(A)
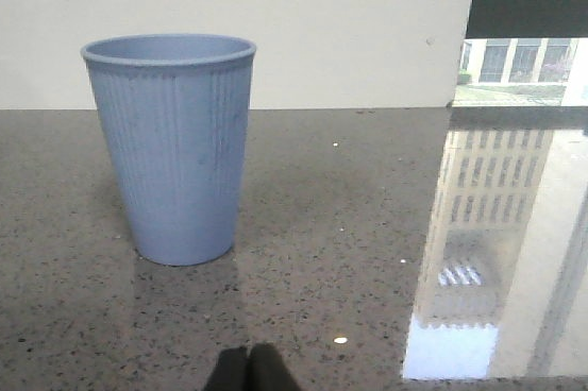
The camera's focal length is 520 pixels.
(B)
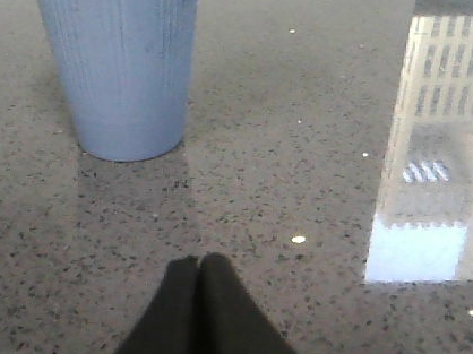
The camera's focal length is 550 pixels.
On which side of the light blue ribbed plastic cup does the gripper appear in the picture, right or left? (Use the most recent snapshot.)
Right.

